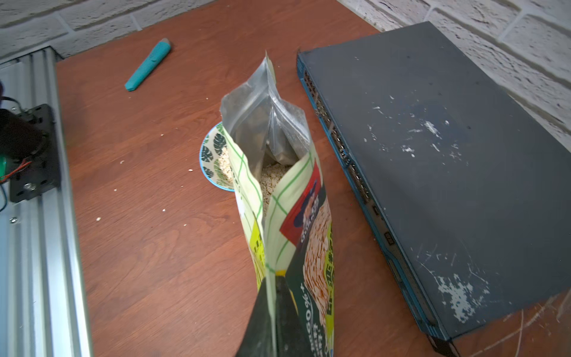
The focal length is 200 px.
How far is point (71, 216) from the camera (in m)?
0.32
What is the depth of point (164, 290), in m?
0.27
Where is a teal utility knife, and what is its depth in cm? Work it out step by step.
Location: (147, 65)
Opposite edges: (127, 90), (169, 41)
Span in pixels = sqrt((169 - 127)^2 + (90 - 41)^2) = 65 px
True span ≈ 15.1 cm
Distance from the camera = focal length * true span / span in pixels = 200 * 15.1 / 65 = 46.5 cm
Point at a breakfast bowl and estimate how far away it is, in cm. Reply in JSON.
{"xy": [209, 154], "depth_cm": 31.3}
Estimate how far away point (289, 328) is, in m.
0.06
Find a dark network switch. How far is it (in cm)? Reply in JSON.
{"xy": [432, 154], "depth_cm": 29.1}
